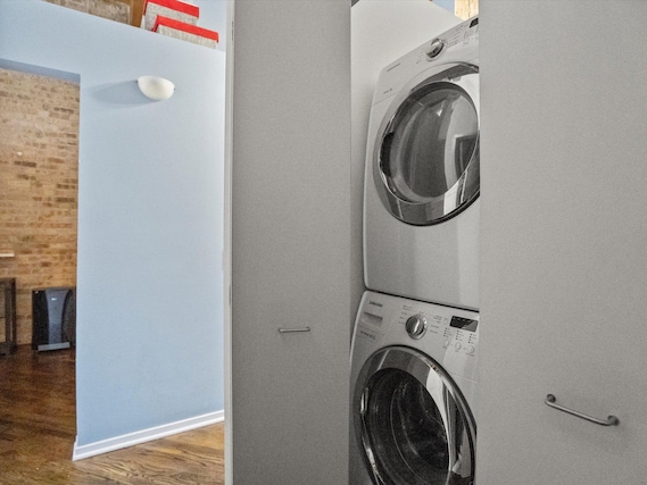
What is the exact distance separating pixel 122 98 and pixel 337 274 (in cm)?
173

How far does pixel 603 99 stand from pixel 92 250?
2385 mm

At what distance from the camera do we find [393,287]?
1.56 meters

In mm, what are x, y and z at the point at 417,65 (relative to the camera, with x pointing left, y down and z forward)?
(-337, -632, 1496)

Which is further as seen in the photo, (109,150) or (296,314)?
(109,150)

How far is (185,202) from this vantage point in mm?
2636

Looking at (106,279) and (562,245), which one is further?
(106,279)

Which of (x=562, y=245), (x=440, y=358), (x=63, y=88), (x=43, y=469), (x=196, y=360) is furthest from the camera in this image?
(x=63, y=88)

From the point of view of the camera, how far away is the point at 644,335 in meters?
0.65

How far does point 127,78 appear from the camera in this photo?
2410mm

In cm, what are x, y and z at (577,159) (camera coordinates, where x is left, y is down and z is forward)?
(-45, -15, 74)

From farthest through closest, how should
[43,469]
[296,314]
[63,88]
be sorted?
[63,88], [43,469], [296,314]

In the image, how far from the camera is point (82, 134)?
2.29 metres

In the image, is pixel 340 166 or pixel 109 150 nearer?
pixel 340 166

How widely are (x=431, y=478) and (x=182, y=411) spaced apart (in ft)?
5.85

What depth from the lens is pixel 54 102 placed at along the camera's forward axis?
4556mm

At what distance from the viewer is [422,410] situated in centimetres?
139

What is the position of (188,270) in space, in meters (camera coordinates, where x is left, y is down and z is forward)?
(0.84, 0.18, 2.64)

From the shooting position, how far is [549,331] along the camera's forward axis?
2.57ft

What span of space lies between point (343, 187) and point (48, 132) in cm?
436

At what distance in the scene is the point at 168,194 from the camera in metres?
2.57

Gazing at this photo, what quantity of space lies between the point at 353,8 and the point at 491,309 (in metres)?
1.51

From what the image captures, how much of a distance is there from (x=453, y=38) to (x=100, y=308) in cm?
217
